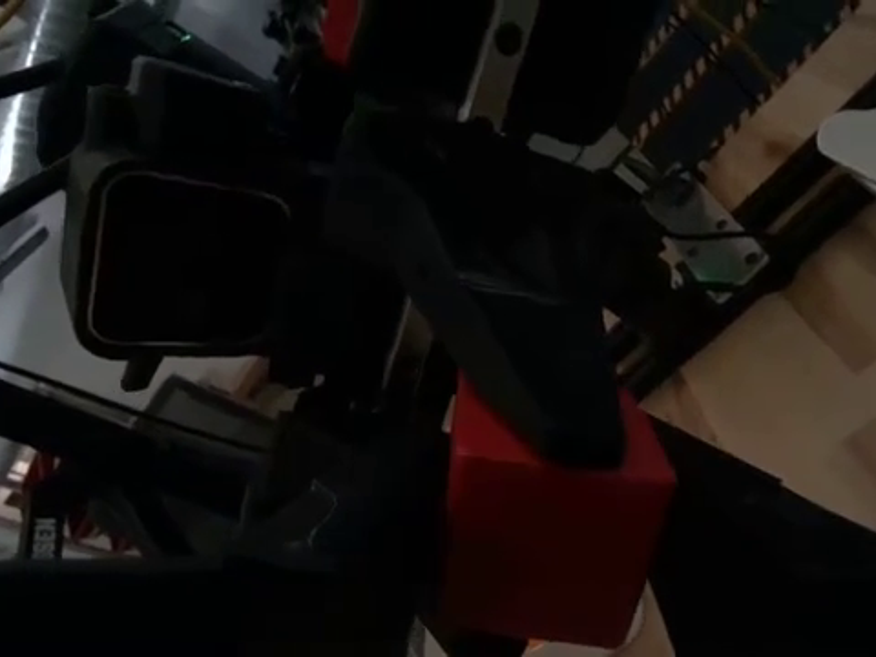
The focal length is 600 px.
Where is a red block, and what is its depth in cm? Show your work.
Location: (553, 528)
Endpoints: (447, 504), (662, 524)
Size in the image = √((662 − 447)² + (524 − 504)²) = 216 px
Real size ≈ 3.0 cm
Depth = focal length × real size / size in the image = 600 × 3.0 / 216 = 8.3 cm
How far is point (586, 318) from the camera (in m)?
0.106
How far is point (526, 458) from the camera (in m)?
0.080
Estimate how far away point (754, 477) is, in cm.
7.8
